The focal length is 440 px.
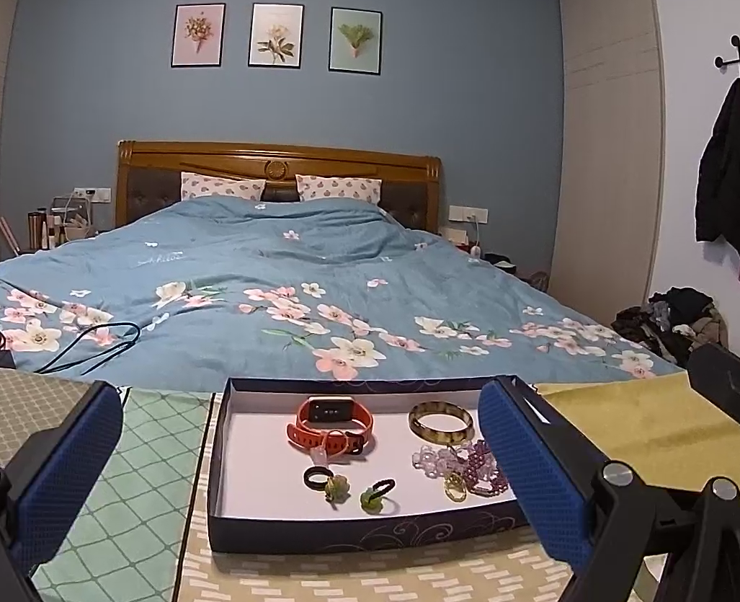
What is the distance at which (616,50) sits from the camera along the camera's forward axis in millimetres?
1921

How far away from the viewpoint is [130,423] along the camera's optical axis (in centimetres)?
33.7

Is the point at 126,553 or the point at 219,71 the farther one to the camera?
the point at 219,71

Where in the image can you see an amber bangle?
(442, 422)

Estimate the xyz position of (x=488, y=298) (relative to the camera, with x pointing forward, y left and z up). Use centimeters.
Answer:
(126.8, -34.6, 0.2)

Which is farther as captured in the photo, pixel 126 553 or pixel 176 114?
pixel 176 114

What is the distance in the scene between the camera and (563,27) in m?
2.358

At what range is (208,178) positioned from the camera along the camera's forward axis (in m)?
2.103

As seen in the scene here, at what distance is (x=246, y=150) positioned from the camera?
2221mm

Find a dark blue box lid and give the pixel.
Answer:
[367, 536]

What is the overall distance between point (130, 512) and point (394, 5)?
2713 mm

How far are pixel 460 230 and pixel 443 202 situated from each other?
0.198m

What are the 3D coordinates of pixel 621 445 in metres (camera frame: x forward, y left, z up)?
(0.378, -0.256, -0.148)

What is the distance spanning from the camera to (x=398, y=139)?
241.2 cm

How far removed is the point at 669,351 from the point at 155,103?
2795 millimetres

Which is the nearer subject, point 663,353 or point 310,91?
point 663,353

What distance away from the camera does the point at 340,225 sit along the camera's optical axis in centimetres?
199.1

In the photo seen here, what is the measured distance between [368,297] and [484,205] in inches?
67.16

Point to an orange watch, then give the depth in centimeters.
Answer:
[331,420], 39.5 centimeters

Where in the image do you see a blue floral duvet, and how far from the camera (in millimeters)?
[259,298], 862 millimeters

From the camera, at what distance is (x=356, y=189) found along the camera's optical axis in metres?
2.198
